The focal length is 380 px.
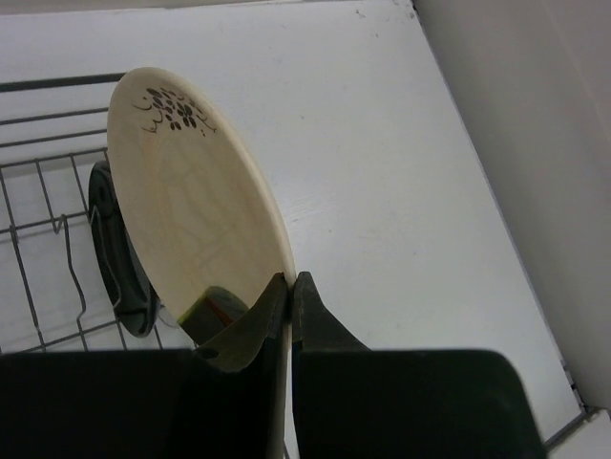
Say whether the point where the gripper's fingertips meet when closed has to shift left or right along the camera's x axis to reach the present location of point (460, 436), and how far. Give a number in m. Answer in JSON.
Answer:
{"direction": "right", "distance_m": 0.017}

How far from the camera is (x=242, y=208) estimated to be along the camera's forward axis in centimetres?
15.8

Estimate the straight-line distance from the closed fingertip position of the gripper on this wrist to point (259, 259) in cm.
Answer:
2.1

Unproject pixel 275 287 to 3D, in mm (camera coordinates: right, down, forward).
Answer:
(-10, 18, 124)

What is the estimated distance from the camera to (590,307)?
0.541 meters

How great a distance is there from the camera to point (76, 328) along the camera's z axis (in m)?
0.358

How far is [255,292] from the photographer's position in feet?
0.562

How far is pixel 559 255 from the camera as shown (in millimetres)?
559

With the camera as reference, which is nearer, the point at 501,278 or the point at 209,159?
the point at 209,159

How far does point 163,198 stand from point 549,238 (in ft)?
1.889

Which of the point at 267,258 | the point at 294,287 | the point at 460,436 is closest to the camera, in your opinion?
the point at 460,436

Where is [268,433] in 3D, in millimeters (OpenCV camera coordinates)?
(-7, 34, 64)

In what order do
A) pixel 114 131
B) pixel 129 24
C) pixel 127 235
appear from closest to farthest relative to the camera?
1. pixel 114 131
2. pixel 127 235
3. pixel 129 24

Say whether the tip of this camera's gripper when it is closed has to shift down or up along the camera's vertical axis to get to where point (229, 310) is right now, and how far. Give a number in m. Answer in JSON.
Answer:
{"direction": "down", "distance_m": 0.020}

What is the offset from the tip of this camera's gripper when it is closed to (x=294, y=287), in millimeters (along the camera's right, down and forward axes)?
(1, -1, -22)

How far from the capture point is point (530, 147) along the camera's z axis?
1.822ft

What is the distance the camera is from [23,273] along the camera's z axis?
0.353m

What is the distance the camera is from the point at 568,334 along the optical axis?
1.866 ft

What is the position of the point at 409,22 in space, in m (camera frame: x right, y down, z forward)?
(0.163, -0.336, 0.600)

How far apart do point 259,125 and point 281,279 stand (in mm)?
373

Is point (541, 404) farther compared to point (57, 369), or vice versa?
point (541, 404)

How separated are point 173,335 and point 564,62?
0.582m

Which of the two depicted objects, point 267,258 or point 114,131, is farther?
point 114,131

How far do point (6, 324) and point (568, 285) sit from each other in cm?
70.1

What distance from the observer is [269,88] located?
1.597 feet

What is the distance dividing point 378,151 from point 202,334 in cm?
39.1

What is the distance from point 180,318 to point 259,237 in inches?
3.81
